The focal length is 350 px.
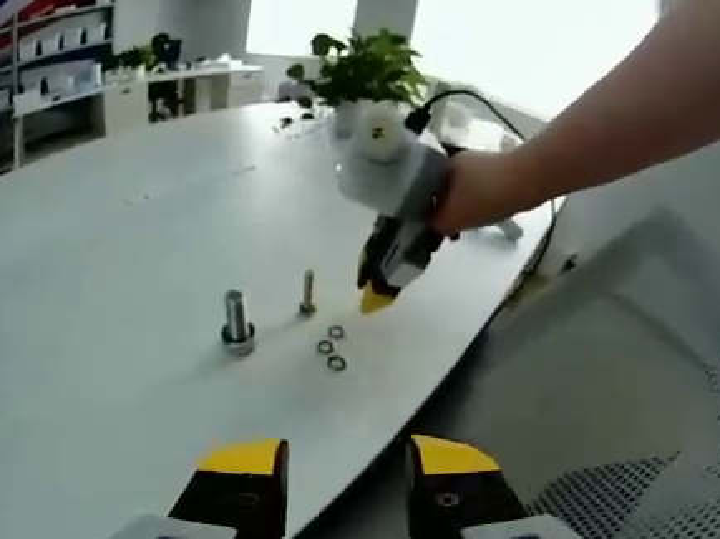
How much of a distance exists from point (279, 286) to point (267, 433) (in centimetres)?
19.9

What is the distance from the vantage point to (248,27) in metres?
3.48

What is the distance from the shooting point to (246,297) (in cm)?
40.1

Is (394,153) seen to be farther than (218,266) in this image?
No

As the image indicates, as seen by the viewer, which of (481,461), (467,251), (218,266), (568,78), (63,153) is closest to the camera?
(481,461)

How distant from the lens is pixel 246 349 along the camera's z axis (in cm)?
33.4

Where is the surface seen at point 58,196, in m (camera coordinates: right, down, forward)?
(-0.638, -0.167, 0.535)

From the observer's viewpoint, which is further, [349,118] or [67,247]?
[349,118]

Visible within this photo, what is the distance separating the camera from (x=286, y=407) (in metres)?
0.30

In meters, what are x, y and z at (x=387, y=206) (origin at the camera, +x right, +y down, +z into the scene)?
(0.021, -0.047, 0.262)

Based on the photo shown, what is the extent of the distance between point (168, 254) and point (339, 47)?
815 millimetres

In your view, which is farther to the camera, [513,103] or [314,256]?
[513,103]

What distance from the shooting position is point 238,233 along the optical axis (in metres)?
0.51

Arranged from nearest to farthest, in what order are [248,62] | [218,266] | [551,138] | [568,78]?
1. [551,138]
2. [218,266]
3. [568,78]
4. [248,62]

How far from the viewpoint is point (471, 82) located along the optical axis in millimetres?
2411

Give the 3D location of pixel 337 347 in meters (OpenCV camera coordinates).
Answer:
(-0.023, 0.082, 0.364)

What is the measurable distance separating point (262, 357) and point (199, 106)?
3.78 m

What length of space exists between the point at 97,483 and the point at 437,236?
0.36 m

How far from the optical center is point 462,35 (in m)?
2.26

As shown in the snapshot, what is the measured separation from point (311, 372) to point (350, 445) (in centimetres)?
8.6

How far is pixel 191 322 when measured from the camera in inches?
13.94

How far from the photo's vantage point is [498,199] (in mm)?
243

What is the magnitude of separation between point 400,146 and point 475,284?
0.33 metres
